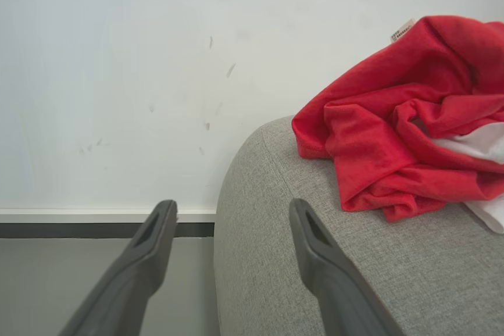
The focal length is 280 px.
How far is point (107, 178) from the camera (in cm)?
49.1
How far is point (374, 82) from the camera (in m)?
0.180
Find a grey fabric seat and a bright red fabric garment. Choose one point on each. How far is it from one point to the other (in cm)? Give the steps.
Grey fabric seat: pixel (499, 299), depth ≈ 12.5 cm
Bright red fabric garment: pixel (450, 81), depth ≈ 15.6 cm
Offset across the image ≈ 11.4 cm
Depth offset = 15.6 - 12.5 = 3.1 cm
Straight-line distance = √(offset across the image² + depth offset²) = √(11.4² + 3.1²) = 11.8 cm
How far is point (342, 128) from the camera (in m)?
0.193
